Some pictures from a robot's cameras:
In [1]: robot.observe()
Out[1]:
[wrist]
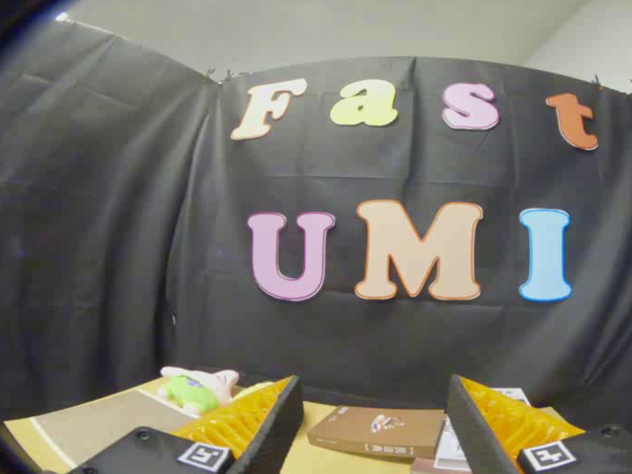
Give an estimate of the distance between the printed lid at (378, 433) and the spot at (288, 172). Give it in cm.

90.8 centimetres.

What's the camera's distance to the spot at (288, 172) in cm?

101.9 centimetres.

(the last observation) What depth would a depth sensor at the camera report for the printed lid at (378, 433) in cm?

44.4 centimetres.

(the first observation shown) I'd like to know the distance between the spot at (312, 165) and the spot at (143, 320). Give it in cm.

87.0 centimetres.

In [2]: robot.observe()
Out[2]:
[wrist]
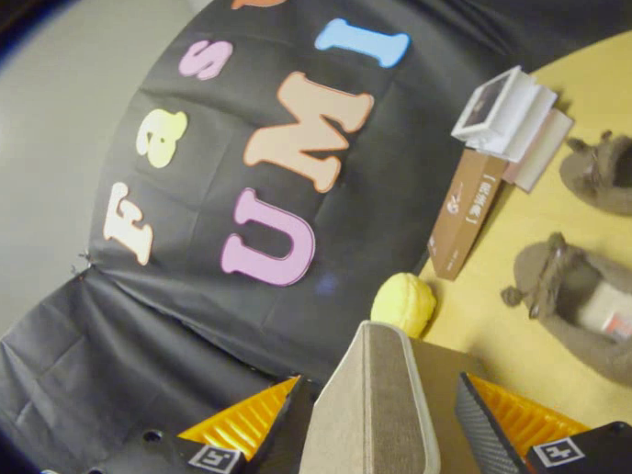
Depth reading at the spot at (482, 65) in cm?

71.5 centimetres.

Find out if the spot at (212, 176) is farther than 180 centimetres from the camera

Nope.

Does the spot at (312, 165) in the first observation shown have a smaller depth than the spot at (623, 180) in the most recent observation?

Nope.

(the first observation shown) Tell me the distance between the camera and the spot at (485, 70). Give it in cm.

83.6 centimetres.

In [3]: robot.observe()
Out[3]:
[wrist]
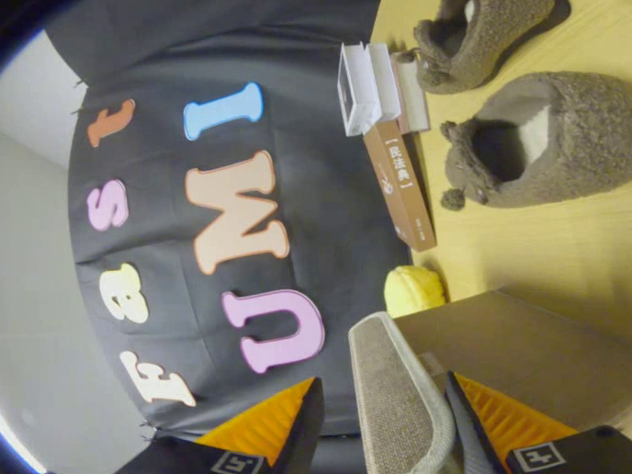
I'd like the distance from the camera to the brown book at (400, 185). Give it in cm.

51.3 centimetres.

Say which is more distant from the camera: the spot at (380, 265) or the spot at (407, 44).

The spot at (380, 265).

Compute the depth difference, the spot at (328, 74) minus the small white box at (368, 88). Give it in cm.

43.3 centimetres.

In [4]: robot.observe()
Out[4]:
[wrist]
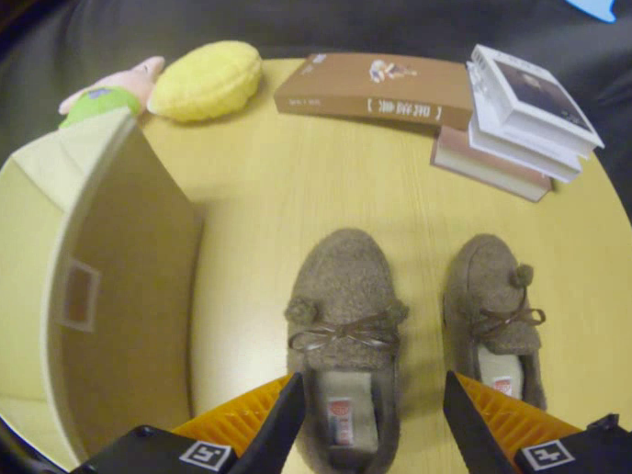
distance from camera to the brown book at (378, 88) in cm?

34.9 centimetres.

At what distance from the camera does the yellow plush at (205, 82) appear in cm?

32.5 centimetres.

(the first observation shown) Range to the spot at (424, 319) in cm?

77.8 centimetres.

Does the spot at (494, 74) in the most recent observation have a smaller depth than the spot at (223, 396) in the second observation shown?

Yep.

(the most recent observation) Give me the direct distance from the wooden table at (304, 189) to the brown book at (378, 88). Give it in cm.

18.5 centimetres.

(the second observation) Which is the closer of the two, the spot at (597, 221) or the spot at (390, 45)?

The spot at (597, 221).

